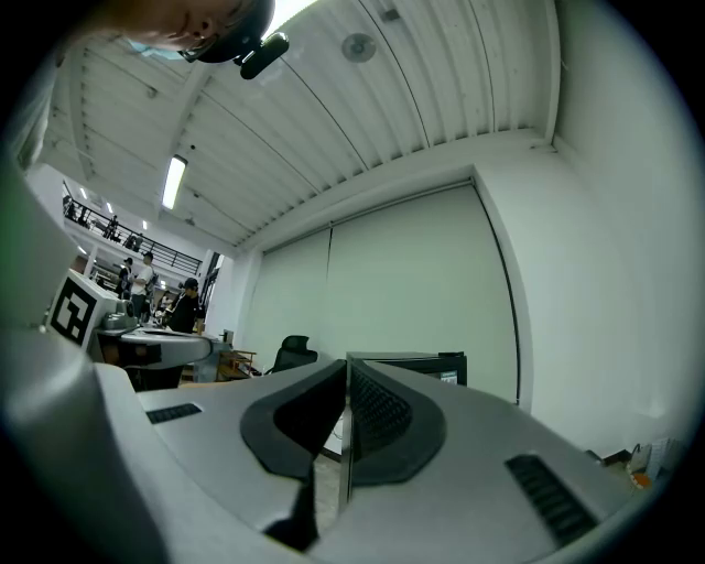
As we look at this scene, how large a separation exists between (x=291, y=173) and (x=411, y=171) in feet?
4.591

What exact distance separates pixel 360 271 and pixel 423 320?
2.553ft

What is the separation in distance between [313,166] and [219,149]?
1162 mm

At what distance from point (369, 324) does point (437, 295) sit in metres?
0.642

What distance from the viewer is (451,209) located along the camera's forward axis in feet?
4.535

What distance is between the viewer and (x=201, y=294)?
214.82 inches

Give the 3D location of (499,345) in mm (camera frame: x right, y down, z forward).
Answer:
(1027, 466, 898)

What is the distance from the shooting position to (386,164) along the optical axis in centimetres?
162.0

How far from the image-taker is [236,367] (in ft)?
6.460

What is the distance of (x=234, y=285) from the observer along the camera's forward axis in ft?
9.760

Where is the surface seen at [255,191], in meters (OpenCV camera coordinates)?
(-1.393, -1.247, 1.986)

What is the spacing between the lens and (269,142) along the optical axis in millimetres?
1359

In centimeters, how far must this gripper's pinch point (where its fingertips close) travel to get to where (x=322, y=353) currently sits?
172.5

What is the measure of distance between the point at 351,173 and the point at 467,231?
4.679ft

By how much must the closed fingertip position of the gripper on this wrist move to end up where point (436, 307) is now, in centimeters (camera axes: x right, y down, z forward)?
(66.4, 17.4, 111.4)

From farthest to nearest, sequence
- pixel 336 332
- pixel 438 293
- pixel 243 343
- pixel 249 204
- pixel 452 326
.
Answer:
pixel 243 343
pixel 249 204
pixel 336 332
pixel 438 293
pixel 452 326

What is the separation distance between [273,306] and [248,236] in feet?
5.782

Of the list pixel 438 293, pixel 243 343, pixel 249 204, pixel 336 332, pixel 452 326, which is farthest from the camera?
pixel 243 343

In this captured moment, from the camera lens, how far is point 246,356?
2043mm

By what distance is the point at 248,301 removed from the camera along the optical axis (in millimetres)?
2679

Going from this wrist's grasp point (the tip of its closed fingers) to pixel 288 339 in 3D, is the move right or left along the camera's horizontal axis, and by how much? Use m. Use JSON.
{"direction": "left", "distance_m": 0.661}

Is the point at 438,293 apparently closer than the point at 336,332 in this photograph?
Yes

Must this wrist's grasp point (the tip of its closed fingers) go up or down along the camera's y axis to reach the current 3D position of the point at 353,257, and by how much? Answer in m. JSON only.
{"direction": "up", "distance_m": 0.295}

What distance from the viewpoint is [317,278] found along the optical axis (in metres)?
2.004

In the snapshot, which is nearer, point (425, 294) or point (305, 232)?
point (425, 294)

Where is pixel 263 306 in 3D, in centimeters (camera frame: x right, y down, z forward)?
(-144.2, 44.5, 246.2)

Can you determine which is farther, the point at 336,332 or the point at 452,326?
the point at 336,332
